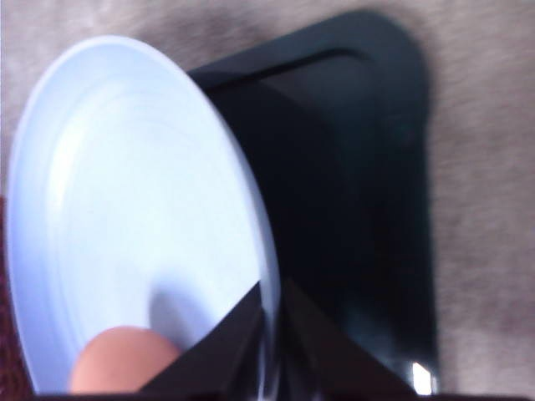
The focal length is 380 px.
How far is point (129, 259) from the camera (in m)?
0.183
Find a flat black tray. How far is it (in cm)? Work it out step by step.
Pixel: (359, 167)
Edge pixels: (291, 33), (438, 349)
Size in pixels = sqrt((438 - 291)^2 + (349 - 33)^2) = 349 px
Physical size: about 11.0 cm
Distance = focal length * physical size / size in pixels = 380 * 11.0 / 349 = 12.0 cm
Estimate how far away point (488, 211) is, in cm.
10.5
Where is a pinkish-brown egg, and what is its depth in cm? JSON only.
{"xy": [118, 360], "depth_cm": 14.9}
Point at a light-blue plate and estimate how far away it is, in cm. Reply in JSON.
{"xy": [126, 185], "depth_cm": 18.0}
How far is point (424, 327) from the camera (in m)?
0.111
